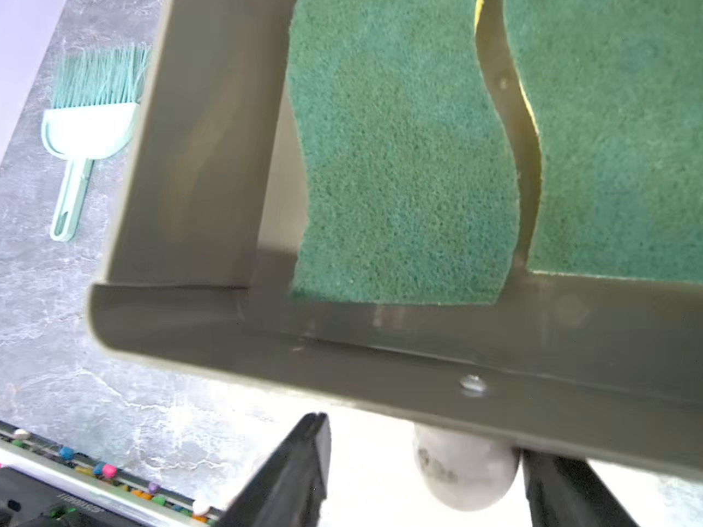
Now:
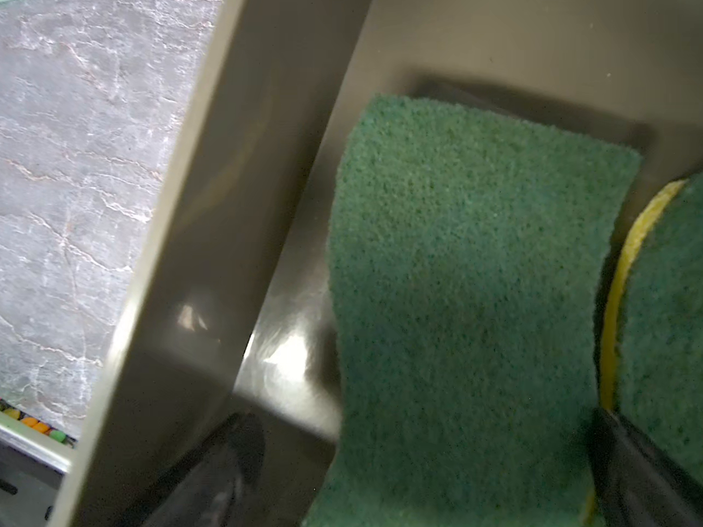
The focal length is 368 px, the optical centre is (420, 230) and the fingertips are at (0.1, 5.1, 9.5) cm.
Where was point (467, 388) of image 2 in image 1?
[390, 132]
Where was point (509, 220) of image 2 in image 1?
[398, 12]
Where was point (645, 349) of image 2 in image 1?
[525, 35]
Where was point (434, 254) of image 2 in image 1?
[353, 51]
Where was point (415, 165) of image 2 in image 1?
[334, 5]
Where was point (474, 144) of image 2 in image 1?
out of view
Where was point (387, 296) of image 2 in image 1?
[325, 88]
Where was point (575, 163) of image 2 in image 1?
out of view
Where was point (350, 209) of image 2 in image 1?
[299, 53]
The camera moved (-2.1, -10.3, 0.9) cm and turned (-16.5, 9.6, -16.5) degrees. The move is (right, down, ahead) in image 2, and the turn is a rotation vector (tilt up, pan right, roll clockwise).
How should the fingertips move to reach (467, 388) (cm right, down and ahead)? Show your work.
Same point in image 1: (390, 132)
Lens distortion: small
Corrected for the turn = (390, 132) rotated by (16.5, -9.6, 16.5) degrees = (370, -13)
Parallax in y = -13 - 388 = -401 px
Pixels from centre = -13 - 230 = -243 px
Depth = (focal length · move down - pixels from centre · move ahead) / parallax = (368 · (-10.3) - (-243) · 0.9) / (-401) = (-3790.4 - (-218.7)) / (-401) = -3571.7 / (-401) = 8.9 cm
Right of the camera ≈ 1.1 cm
Down from the camera ≈ 3.6 cm
From the fingertips = (right, down, depth) - fingertips = (1.1, 3.6, 8.9) - (0.1, 5.1, 9.5) = (1.0, -1.5, -0.6) cm
Between the fingers? maybe
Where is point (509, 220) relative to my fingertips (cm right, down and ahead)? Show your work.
Same point in image 1: (398, 12)
Lens distortion: small
Corrected for the turn = (398, 12) rotated by (16.5, -9.6, 16.5) degrees = (421, -175)
Parallax in y = -175 - 220 = -395 px
Pixels from centre = -175 - 230 = -405 px
Depth = (focal length · move down - pixels from centre · move ahead) / parallax = (368 · (-10.3) - (-405) · 0.9) / (-395) = (-3790.4 - (-364.5)) / (-395) = -3425.9 / (-395) = 8.7 cm
Right of the camera = (x - centre x) · depth / focal length = (509 - 420) · 8.7 / 368 = 2.1 cm
Down from the camera = (y - centre y) · depth / focal length = (220 - 230) · 8.7 / 368 = -0.2 cm
From the fingertips = (right, down, depth) - fingertips = (2.1, -0.2, 8.7) - (0.1, 5.1, 9.5) = (2.0, -5.3, -0.8) cm
Between the fingers? no
